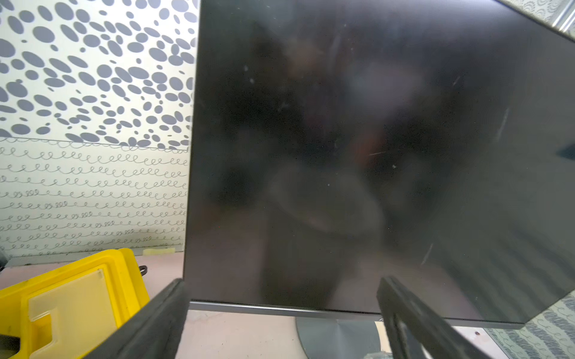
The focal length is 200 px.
| camera range to pixel (359, 132) | 0.168 metres. |
| camera depth of the monitor at (342, 156) | 0.177 metres. |
| sensor-to-pixel (160, 21) distance | 0.302 metres. |
| far object pixel (116, 313) vs pixel (119, 145) | Pixel (119, 145). |
| farther one between pixel (317, 12) and pixel (456, 65) | Pixel (456, 65). |
